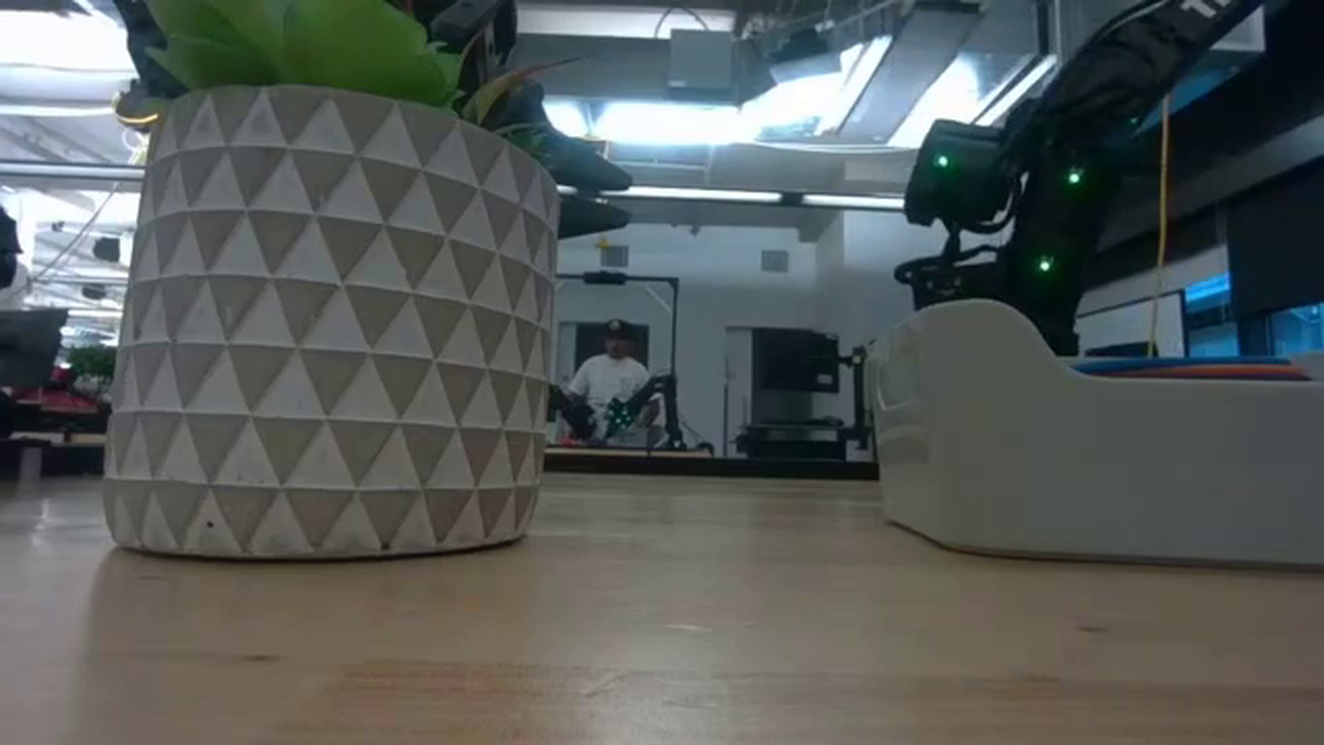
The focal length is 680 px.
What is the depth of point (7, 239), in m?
0.40
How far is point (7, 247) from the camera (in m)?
0.40
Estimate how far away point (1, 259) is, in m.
0.40
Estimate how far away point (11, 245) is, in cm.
40.4
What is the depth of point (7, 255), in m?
0.41
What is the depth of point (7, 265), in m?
0.41
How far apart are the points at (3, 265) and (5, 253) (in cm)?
0.8
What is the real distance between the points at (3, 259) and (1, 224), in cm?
2.1
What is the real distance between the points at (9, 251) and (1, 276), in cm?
1.6
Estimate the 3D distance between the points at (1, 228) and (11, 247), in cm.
1.2
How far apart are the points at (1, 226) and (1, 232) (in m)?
0.004
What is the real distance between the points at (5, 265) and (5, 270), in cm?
0.3
